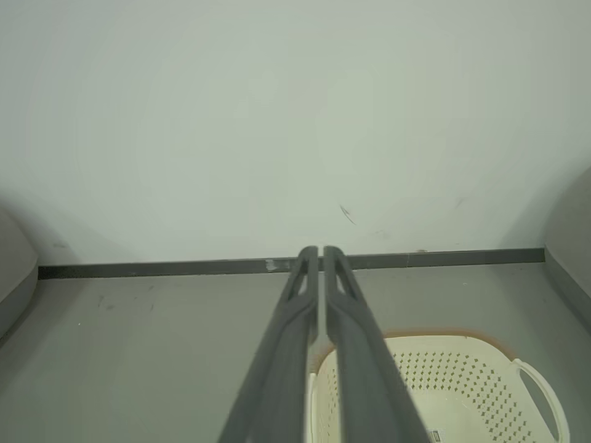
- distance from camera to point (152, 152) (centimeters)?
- 65.5 cm.
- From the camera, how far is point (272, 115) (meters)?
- That's 0.588 m.
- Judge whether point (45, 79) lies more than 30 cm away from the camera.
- Yes.
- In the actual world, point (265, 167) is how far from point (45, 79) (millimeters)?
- Close to 436 mm.
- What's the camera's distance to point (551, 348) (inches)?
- Maybe 21.4 in.
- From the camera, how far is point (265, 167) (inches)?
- Maybe 25.7 in.
